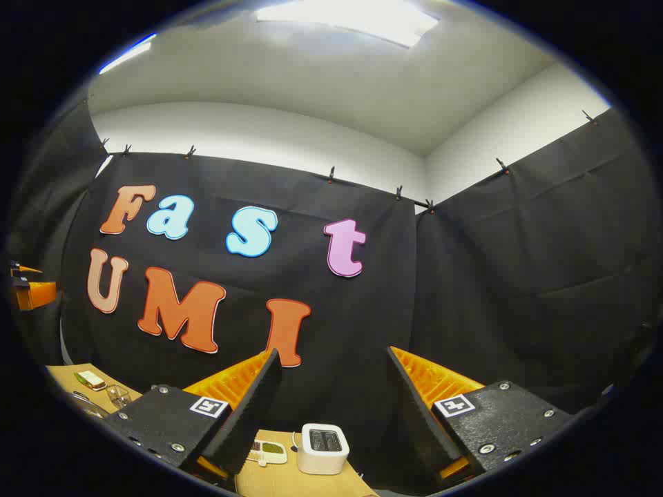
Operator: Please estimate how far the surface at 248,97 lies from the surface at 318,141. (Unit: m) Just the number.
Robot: 1.005
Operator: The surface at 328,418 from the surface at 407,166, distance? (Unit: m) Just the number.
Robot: 2.536
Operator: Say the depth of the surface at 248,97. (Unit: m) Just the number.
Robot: 1.697
